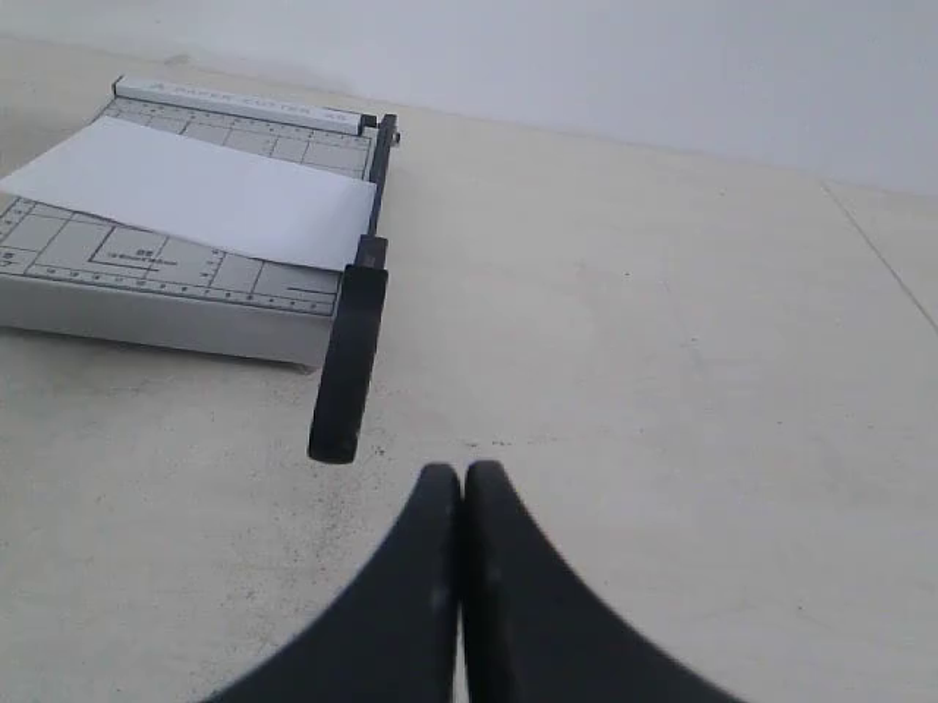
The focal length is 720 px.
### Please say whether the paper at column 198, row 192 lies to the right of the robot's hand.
nope

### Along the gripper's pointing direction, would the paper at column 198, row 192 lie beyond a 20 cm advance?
yep

